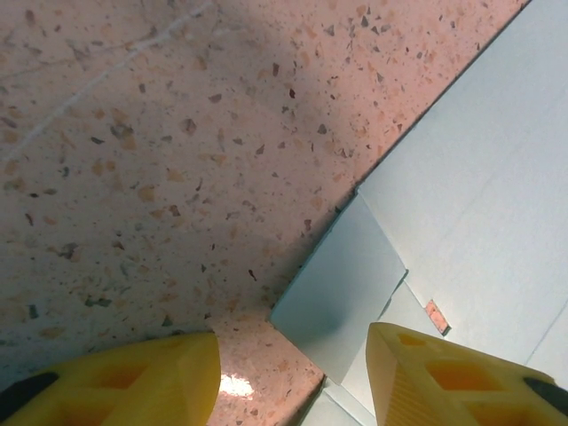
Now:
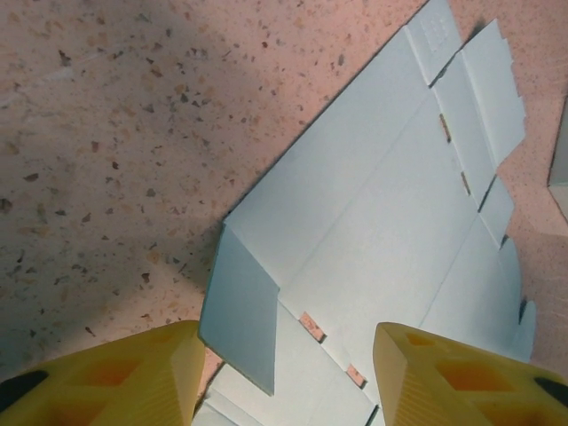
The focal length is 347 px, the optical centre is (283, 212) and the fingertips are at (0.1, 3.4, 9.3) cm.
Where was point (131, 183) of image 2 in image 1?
[305, 115]
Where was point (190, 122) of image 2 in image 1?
[367, 51]
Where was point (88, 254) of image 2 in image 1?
[258, 190]
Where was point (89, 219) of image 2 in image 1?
[262, 152]
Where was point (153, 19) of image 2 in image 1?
out of view
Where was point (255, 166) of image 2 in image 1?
[423, 112]
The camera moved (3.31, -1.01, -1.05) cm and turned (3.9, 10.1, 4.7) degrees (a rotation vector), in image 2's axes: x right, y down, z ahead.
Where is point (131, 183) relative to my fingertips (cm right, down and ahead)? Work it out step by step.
Same point in image 1: (305, 115)
Lens distortion: small
Corrected for the turn = (305, 115) rotated by (-3.9, -10.1, -4.7) degrees = (237, 141)
Shift in x = 237 - 131 = 106 px
Pixels from centre = 237 - 283 = -46 px
Depth = (focal length * move right - pixels from centre * move ahead) / shift = (347 * 3.31 - (-46) * (-1.05)) / 106 = (1148.57 - 48.3) / 106 = 1100.27 / 106 = 10.4 cm
Right of the camera = (x - centre x) * depth / focal length = (131 - 283) * 10.4 / 347 = -4.6 cm
Down from the camera = (y - centre y) * depth / focal length = (183 - 212) * 10.4 / 347 = -0.9 cm
From the fingertips = (right, down, depth) - fingertips = (-4.6, -0.9, 10.4) - (0.1, 3.4, 9.3) = (-4.7, -4.3, 1.1) cm
Would the fingertips close on that exact spot? no
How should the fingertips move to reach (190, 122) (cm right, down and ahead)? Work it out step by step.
Same point in image 1: (367, 51)
Lens distortion: small
Corrected for the turn = (367, 51) rotated by (-3.9, -10.1, -4.7) degrees = (291, 79)
Shift in x = 291 - 190 = 101 px
Pixels from centre = 291 - 283 = 8 px
Depth = (focal length * move right - pixels from centre * move ahead) / shift = (347 * 3.31 - 8 * (-1.05)) / 101 = (1148.57 - (-8.4)) / 101 = 1156.97 / 101 = 11.5 cm
Right of the camera = (x - centre x) * depth / focal length = (190 - 283) * 11.5 / 347 = -3.1 cm
Down from the camera = (y - centre y) * depth / focal length = (122 - 212) * 11.5 / 347 = -3.0 cm
From the fingertips = (right, down, depth) - fingertips = (-3.1, -3.0, 11.5) - (0.1, 3.4, 9.3) = (-3.2, -6.4, 2.2) cm
Would the fingertips close on that exact spot? no
